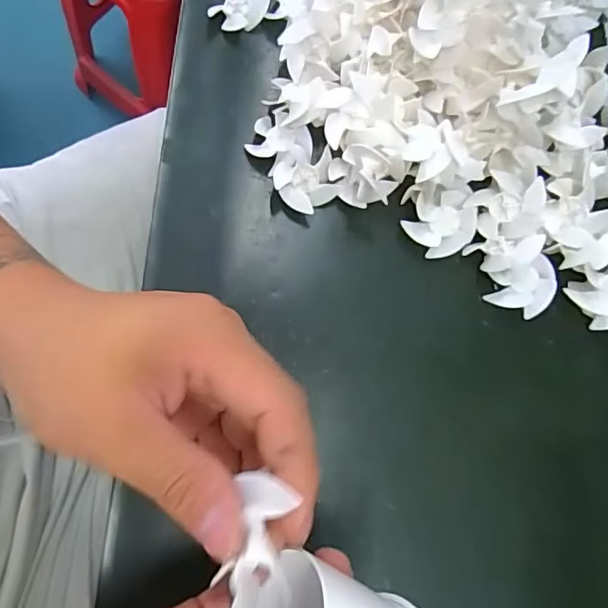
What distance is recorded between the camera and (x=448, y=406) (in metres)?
0.327

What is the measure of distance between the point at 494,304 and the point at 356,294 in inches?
3.18

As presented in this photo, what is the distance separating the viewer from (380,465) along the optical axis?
31.5 centimetres

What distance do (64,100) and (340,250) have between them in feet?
5.405

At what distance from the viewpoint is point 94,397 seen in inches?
6.74

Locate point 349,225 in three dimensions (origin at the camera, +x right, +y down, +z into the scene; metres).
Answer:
(0.027, -0.051, 0.341)

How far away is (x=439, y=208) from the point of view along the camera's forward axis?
32.6cm

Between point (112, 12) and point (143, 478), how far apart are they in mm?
1188

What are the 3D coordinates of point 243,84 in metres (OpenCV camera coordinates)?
(-0.042, -0.151, 0.350)

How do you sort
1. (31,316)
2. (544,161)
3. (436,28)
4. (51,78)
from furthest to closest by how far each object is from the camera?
1. (51,78)
2. (544,161)
3. (436,28)
4. (31,316)

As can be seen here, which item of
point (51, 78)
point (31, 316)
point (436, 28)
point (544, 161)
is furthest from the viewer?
point (51, 78)

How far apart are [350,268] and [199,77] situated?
0.552 feet

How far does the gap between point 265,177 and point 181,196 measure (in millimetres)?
56

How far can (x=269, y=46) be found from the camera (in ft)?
1.172

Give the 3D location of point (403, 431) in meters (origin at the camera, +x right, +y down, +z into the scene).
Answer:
(0.054, 0.071, 0.322)

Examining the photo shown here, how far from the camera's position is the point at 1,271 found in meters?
0.208

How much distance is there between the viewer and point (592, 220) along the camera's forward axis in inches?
12.92

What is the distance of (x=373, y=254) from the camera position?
33.9cm

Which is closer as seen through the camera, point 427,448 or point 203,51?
point 427,448

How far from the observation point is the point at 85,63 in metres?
0.979

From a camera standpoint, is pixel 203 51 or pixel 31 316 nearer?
pixel 31 316

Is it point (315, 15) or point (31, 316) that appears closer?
point (31, 316)

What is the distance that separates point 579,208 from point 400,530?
21.0cm
